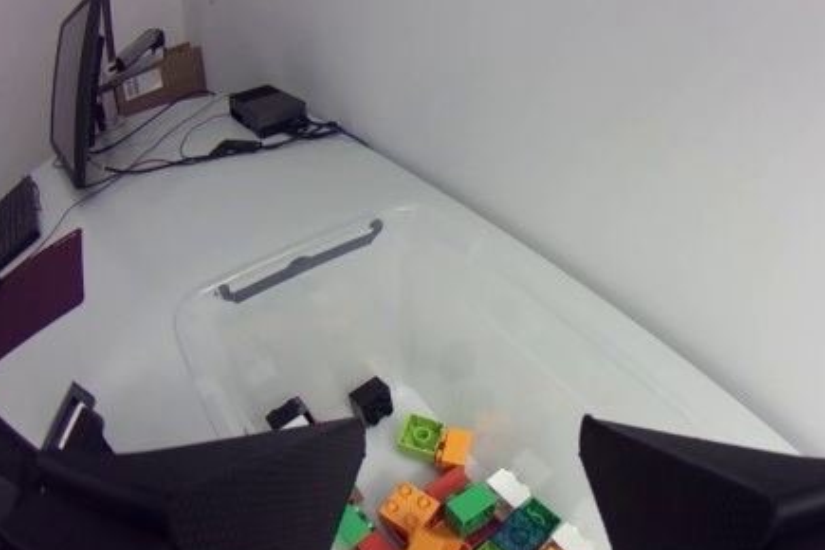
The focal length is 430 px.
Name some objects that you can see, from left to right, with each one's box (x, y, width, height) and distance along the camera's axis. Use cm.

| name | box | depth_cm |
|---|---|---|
| cardboard box | [114, 44, 93, 72] | 144.1 |
| green toy brick | [338, 504, 36, 46] | 26.8 |
| orange toy brick | [379, 482, 61, 57] | 27.4 |
| green toy brick | [396, 413, 50, 50] | 34.9 |
| red toy brick | [425, 467, 45, 36] | 30.7 |
| orange toy brick | [434, 427, 38, 41] | 32.6 |
| green toy brick | [444, 484, 55, 53] | 27.1 |

